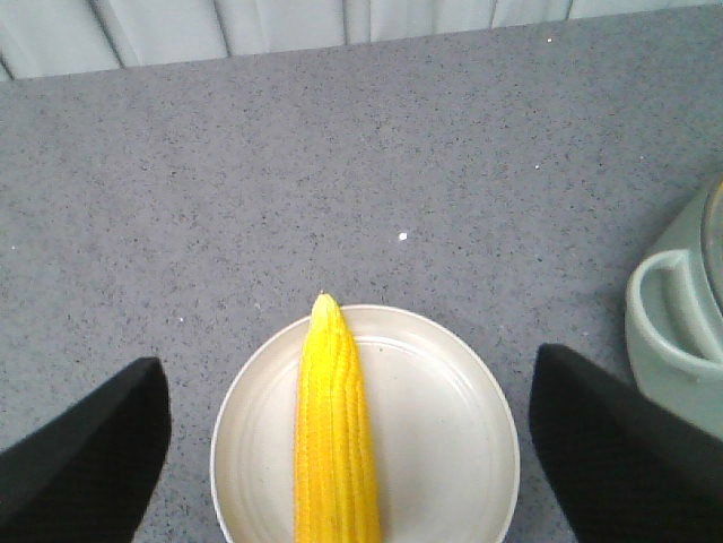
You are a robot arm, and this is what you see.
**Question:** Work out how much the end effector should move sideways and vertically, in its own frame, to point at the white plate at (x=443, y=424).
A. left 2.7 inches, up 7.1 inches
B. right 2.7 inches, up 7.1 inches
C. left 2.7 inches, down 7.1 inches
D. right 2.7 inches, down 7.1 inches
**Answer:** D. right 2.7 inches, down 7.1 inches

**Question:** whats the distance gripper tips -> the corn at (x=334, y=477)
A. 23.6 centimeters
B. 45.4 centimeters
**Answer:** A. 23.6 centimeters

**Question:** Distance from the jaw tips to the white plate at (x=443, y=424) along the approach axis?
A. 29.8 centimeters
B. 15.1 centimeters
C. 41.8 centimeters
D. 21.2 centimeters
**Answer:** D. 21.2 centimeters

